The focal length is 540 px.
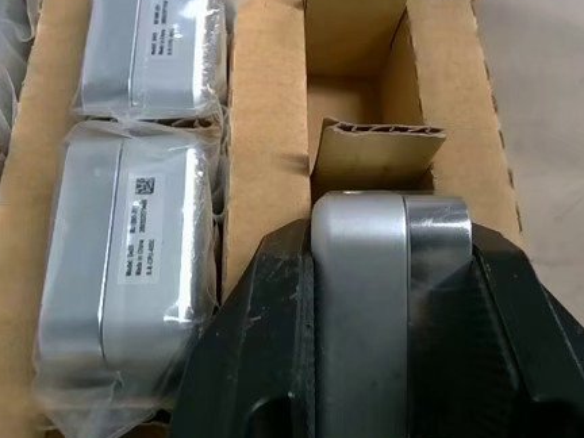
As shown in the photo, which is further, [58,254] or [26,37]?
[26,37]

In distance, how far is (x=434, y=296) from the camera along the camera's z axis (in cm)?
7.8

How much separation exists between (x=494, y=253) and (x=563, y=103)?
0.400 feet

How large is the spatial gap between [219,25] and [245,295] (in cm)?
6.5

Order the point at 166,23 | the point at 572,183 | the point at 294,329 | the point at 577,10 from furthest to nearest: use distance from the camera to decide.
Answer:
1. the point at 577,10
2. the point at 572,183
3. the point at 166,23
4. the point at 294,329

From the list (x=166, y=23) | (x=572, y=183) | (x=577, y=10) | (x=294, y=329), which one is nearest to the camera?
(x=294, y=329)

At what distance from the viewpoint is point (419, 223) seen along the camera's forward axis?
0.262 feet

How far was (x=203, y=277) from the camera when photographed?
0.280 ft

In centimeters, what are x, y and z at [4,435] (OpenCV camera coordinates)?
(-4.1, 3.1, 8.0)

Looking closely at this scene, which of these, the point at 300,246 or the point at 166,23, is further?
the point at 166,23

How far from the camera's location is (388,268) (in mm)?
78

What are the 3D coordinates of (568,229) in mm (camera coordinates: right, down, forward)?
(82, 3, 153)

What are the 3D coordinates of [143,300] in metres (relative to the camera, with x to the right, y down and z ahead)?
(-0.022, 0.012, 0.080)

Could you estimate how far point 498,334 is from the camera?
0.064 m

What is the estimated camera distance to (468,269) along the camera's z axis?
7.8 cm

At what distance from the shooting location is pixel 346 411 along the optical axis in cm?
7.7

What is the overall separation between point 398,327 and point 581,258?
99 mm

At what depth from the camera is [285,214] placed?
0.328 feet

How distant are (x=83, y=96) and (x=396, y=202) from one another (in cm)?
6.0

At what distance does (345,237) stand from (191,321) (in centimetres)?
2.6

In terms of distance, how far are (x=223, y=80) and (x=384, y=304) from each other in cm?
5.9

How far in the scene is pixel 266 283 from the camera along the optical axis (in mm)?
75

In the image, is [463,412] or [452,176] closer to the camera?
[463,412]
